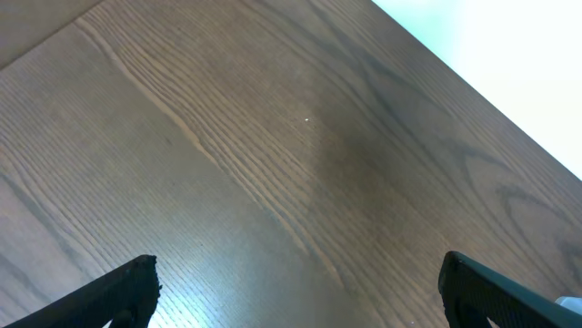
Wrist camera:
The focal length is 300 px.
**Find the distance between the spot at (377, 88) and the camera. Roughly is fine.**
~0.43 meters

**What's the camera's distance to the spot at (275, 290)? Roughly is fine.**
~0.36 meters

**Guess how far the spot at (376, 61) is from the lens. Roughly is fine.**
~0.44 meters

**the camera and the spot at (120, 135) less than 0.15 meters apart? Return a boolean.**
False

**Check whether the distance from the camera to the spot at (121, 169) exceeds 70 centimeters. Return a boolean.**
False

